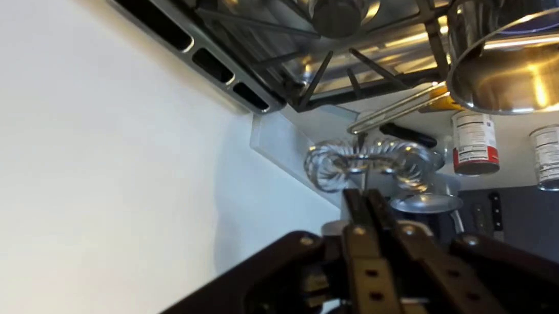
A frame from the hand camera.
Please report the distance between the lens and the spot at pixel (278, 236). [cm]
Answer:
It's 75.0 cm away.
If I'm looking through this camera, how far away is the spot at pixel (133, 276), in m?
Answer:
0.458 m or so.
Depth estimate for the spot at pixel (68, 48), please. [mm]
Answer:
About 447 mm from the camera.
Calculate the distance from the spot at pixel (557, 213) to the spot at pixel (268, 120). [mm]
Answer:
About 834 mm.
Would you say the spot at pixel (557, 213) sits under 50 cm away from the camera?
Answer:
No.
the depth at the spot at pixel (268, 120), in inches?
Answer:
It's 29.2 in away.
